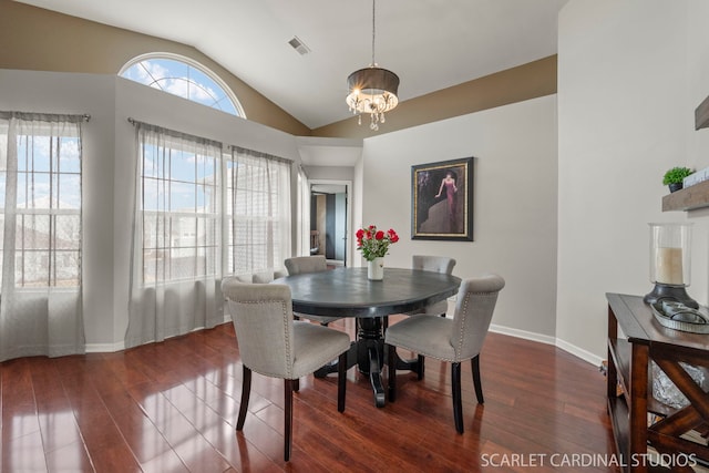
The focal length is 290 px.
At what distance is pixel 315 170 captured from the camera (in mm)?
5508

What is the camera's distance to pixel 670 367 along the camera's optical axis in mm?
1147

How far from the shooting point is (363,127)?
555cm

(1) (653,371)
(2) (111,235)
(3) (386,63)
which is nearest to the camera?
(1) (653,371)

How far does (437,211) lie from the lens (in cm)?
394

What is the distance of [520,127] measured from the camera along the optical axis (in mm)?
3322

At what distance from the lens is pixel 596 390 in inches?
85.7

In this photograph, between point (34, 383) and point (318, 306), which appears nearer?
point (318, 306)

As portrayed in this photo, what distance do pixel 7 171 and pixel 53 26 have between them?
2144 millimetres

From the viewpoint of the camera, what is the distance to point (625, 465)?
1.38 meters

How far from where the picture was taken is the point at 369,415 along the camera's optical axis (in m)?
1.89

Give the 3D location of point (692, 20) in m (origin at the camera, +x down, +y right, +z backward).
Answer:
(-1.41, 2.20, -1.91)

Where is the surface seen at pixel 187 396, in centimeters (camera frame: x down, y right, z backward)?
(115, -121, -212)

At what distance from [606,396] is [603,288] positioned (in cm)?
94

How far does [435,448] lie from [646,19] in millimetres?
3430

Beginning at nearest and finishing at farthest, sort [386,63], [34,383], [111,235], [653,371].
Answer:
[653,371], [34,383], [111,235], [386,63]

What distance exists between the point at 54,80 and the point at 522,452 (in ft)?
15.6

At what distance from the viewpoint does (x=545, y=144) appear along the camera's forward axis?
318 cm

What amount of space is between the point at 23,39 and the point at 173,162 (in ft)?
7.37

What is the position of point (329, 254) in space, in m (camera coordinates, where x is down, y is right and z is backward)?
(0.54, -0.76, -8.98)

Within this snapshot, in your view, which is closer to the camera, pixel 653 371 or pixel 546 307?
pixel 653 371

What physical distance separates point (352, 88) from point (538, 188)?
2.33 m

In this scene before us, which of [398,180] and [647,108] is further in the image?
[398,180]
